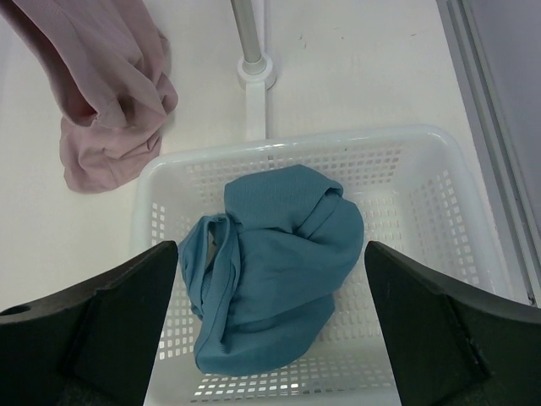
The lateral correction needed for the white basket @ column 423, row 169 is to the right.
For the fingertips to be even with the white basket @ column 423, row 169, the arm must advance 20 centimeters.
